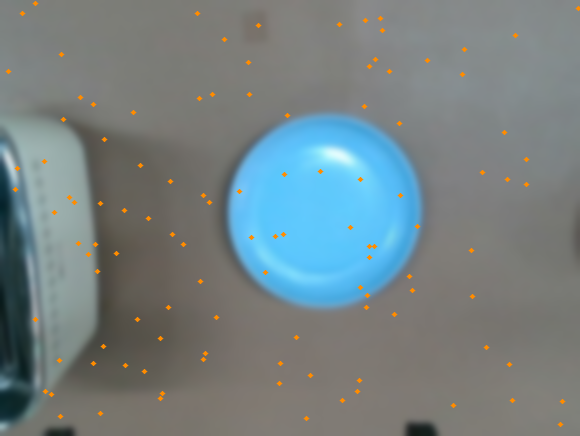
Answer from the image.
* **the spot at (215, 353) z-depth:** 60.9 cm.
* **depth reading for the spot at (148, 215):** 58.2 cm.
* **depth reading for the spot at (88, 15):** 55.0 cm.
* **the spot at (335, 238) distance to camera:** 59.4 cm.
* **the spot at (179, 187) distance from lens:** 58.1 cm.
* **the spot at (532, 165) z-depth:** 60.8 cm.
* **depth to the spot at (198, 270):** 59.4 cm.
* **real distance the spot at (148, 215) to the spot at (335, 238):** 20.0 cm.
